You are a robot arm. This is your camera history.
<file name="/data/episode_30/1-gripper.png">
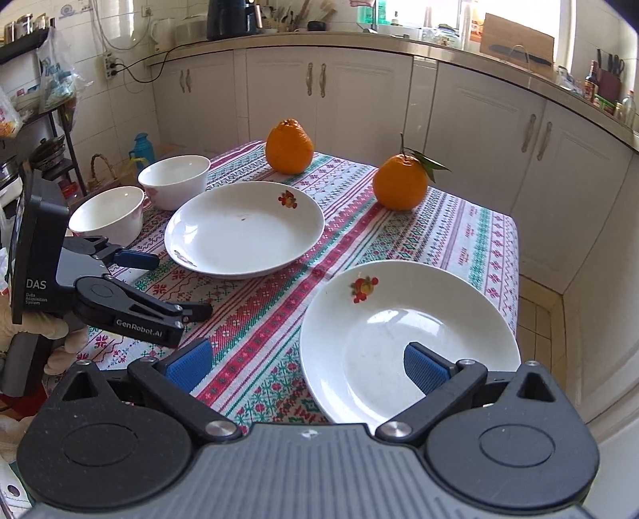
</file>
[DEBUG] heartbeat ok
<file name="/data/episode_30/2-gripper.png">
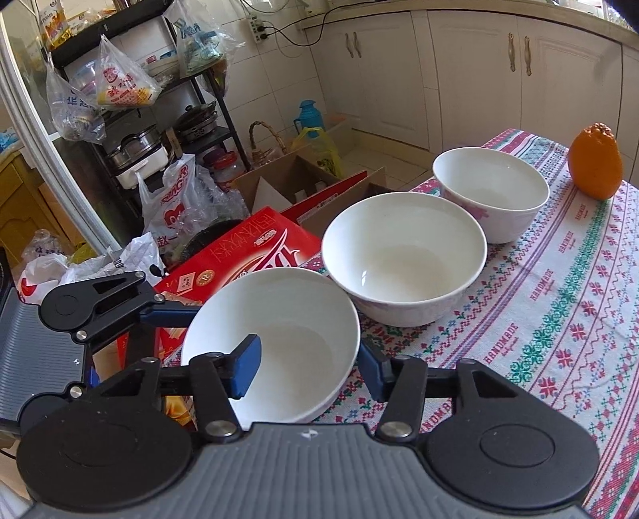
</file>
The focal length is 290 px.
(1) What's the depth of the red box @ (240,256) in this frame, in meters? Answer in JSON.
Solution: {"value_m": 0.525}
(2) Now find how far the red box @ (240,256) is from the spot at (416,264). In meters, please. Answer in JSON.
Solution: {"value_m": 0.372}
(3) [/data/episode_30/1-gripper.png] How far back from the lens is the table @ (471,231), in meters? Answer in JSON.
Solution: {"value_m": 0.375}
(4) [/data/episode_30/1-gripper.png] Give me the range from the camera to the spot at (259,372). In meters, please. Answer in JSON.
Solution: {"value_m": 0.218}
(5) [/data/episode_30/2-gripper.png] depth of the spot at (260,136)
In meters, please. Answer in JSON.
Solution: {"value_m": 1.389}
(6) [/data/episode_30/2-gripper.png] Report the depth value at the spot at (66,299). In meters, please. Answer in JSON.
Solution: {"value_m": 0.145}
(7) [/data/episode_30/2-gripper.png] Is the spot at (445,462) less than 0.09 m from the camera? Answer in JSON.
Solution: {"value": true}
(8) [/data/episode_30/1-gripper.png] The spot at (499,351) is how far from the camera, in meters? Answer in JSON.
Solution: {"value_m": 0.206}
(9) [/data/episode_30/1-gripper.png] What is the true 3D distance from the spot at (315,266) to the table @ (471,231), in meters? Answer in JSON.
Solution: {"value_m": 0.240}
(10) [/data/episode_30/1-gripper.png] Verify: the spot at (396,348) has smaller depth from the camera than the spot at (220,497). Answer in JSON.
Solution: {"value": false}
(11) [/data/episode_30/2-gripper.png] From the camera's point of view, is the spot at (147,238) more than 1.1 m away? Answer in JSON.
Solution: {"value": false}
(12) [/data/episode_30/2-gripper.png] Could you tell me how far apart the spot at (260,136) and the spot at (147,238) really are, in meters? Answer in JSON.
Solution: {"value_m": 0.988}
